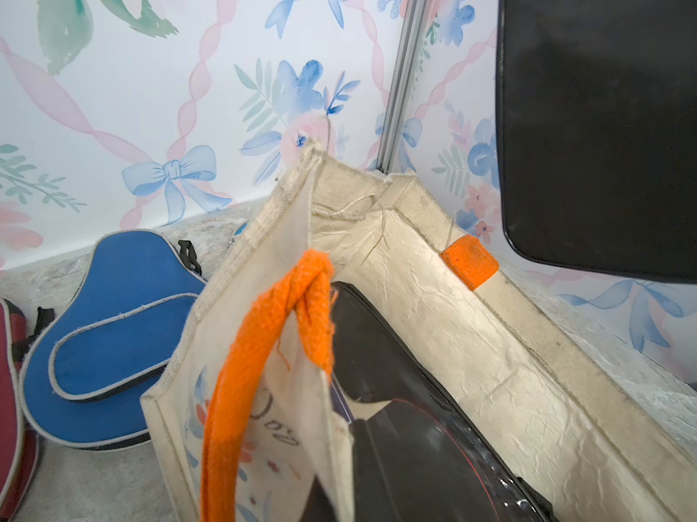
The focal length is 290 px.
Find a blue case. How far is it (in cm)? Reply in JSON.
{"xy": [98, 357], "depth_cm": 29.4}
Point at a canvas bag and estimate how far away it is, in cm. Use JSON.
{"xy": [571, 433], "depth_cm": 22.3}
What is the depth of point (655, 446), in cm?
19.5
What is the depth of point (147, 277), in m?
0.380
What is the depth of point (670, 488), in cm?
18.5
